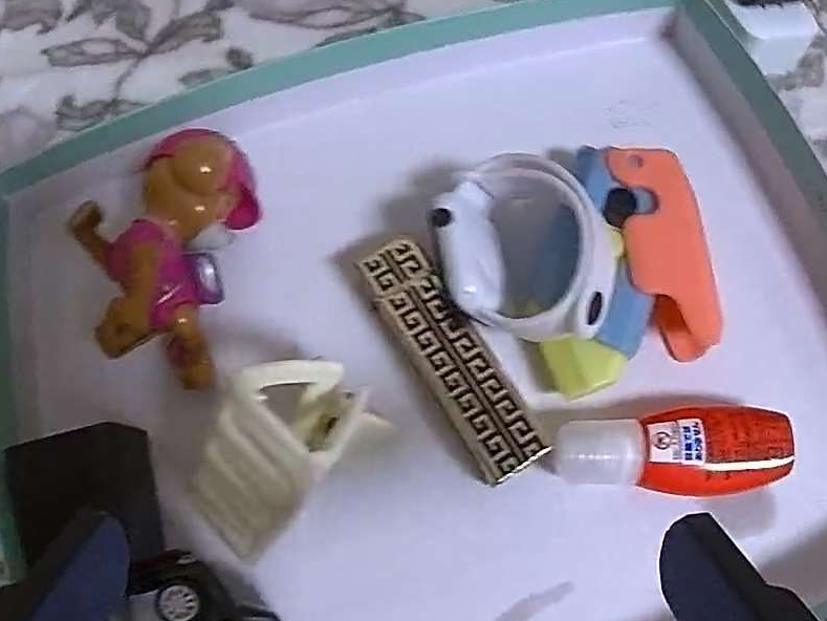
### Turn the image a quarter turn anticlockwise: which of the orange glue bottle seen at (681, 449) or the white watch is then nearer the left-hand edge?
the white watch

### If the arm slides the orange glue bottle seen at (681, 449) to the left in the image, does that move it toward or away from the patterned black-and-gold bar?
toward

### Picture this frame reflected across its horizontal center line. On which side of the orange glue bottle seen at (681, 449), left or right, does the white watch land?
left

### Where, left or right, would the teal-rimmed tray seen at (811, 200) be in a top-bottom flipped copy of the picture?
right

